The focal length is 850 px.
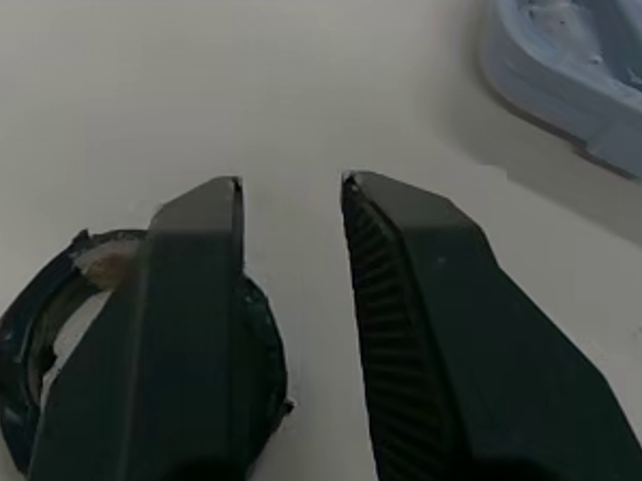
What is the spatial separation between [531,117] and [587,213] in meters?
0.019

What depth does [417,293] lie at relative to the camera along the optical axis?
73mm

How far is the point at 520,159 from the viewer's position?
0.144 metres

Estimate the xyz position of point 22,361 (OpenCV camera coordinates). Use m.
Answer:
(-0.040, 0.017, 0.112)

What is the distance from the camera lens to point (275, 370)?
117mm

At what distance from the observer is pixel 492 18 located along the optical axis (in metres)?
0.144

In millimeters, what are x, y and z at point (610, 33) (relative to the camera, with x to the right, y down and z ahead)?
(48, -34, 142)

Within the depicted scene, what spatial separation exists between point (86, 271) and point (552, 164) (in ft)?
0.256

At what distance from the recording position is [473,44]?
0.501 feet

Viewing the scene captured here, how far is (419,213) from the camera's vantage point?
83 millimetres

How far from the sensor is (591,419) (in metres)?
0.067

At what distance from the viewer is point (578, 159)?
146mm

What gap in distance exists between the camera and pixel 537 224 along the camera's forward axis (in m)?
0.140

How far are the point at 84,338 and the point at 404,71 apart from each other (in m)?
0.093

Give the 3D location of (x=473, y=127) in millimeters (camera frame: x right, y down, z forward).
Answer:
(25, -19, 146)
